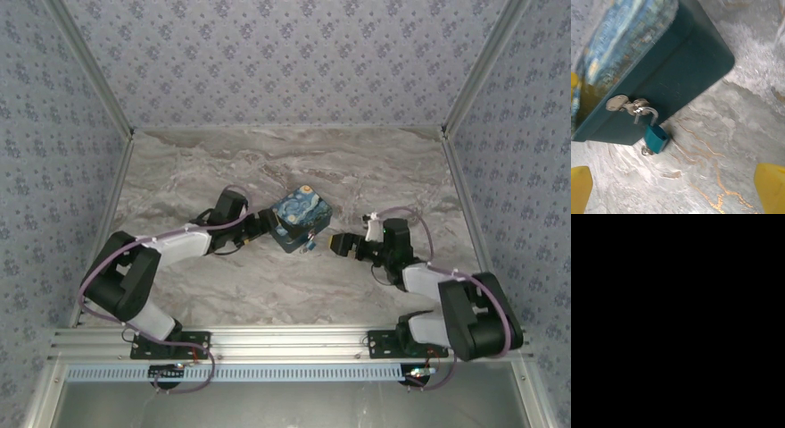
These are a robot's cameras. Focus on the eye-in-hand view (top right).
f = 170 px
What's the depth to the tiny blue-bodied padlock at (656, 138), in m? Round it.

0.17 meters

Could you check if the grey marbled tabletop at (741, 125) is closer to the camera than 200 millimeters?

yes

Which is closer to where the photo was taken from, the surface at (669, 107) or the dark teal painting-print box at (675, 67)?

the dark teal painting-print box at (675, 67)

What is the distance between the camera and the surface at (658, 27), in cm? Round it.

11 centimeters

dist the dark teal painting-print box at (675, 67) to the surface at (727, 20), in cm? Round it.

8 centimeters

